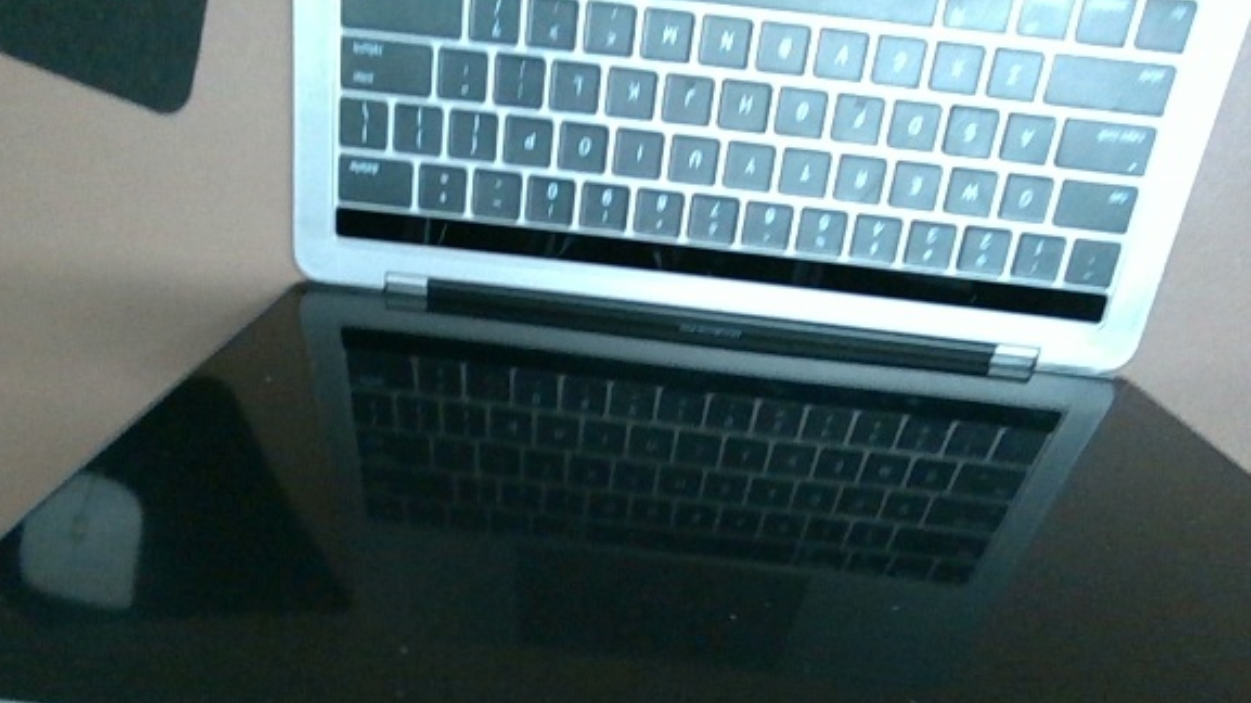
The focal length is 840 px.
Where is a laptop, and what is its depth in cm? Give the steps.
Position in the image: (907, 146)
Edges: (295, 159), (1200, 159)
Apparent size = 1200 - 295 = 905 px
True size: about 30.4 cm
Depth = focal length * true size / apparent size = 840 * 30.4 / 905 = 28.2 cm
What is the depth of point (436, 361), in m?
0.258
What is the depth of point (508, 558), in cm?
17.5
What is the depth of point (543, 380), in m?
0.252
